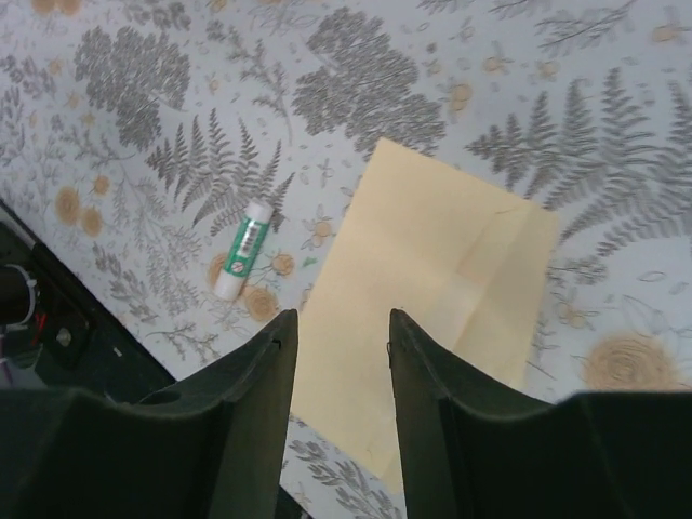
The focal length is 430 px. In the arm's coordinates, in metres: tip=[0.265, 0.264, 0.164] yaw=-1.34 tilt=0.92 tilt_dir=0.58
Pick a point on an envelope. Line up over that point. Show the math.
Envelope: at (436, 243)
Going straight down, the gripper lands at: (436, 286)
Offset right in the picture ≈ 0.000 m
Offset up in the picture ≈ 0.029 m
Picture right, in the arm's axes = (cos(yaw), sin(yaw)) = (cos(-1.34), sin(-1.34)) = (0.229, -0.973)
Picture up, in the arm's axes = (-sin(yaw), cos(yaw)) = (0.973, 0.229)
Move = offset right × picture right + offset up × picture up = 0.000 × (0.229, -0.973) + 0.029 × (0.973, 0.229) = (0.028, 0.007) m
New position = tip + move = (0.265, 0.264) + (0.028, 0.007) = (0.293, 0.271) m
Length of the move = √(0.028² + 0.007²) = 0.029 m
Lined up to begin with (within 0.02 m)? 0.029 ≥ 0.02, so no
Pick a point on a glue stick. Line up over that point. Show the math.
Glue stick: at (253, 229)
Going straight down, the gripper lands at: (436, 286)
Offset right in the picture ≈ -0.136 m
Offset up in the picture ≈ 0.040 m
Picture right, in the arm's axes = (cos(yaw), sin(yaw)) = (cos(-1.34), sin(-1.34)) = (0.229, -0.973)
Picture up, in the arm's axes = (-sin(yaw), cos(yaw)) = (0.973, 0.229)
Move = offset right × picture right + offset up × picture up = -0.136 × (0.229, -0.973) + 0.040 × (0.973, 0.229) = (0.008, 0.141) m
New position = tip + move = (0.265, 0.264) + (0.008, 0.141) = (0.273, 0.405) m
Length of the move = √(0.008² + 0.141²) = 0.141 m
Lined up to begin with (within 0.02 m)? 0.141 ≥ 0.02, so no
